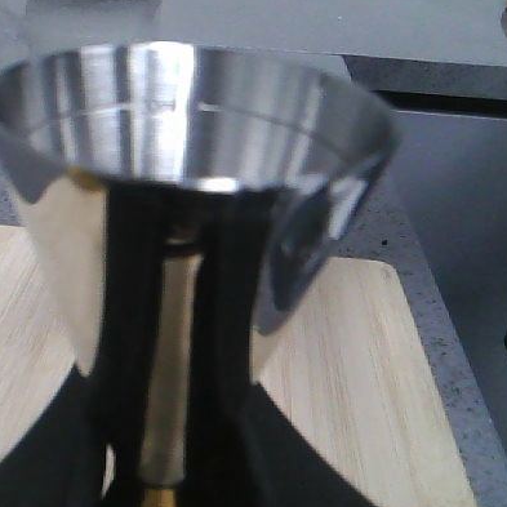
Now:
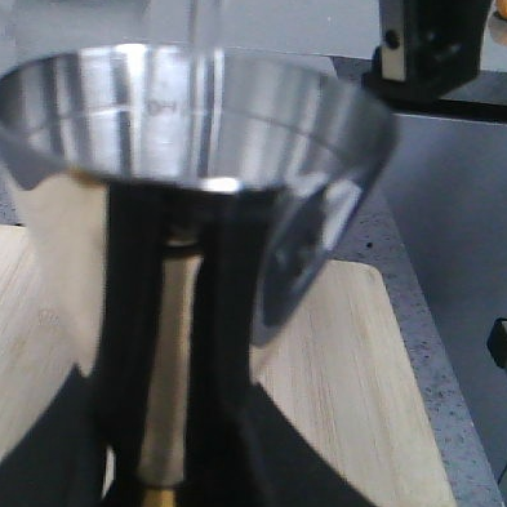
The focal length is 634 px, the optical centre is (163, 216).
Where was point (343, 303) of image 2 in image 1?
[359, 300]
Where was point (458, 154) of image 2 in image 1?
[473, 150]
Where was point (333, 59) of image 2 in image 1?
[345, 58]
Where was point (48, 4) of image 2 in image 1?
[59, 8]
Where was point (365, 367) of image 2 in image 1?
[382, 363]
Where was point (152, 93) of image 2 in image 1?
moved
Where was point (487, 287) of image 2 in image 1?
[503, 284]
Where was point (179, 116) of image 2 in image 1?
moved
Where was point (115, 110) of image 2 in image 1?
moved
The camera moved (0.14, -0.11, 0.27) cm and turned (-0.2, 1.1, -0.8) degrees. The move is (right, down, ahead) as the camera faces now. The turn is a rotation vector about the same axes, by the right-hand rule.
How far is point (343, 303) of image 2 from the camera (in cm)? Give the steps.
Same point in image 1: (359, 300)
Lens distortion: small
Without the rotation = (359, 300) rotated by (0.2, -1.1, 0.8) degrees = (344, 300)
Disparity in y = 300 - 303 = -3 px, too small to triangulate
Depth by eye ~ 30.4 cm
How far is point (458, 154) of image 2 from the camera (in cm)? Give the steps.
Same point in image 1: (473, 150)
Lens distortion: small
Without the rotation = (473, 150) rotated by (0.2, -1.1, 0.8) degrees = (459, 153)
Disparity in x = 459 - 458 = 1 px, too small to triangulate
Depth by eye ~ 76.7 cm
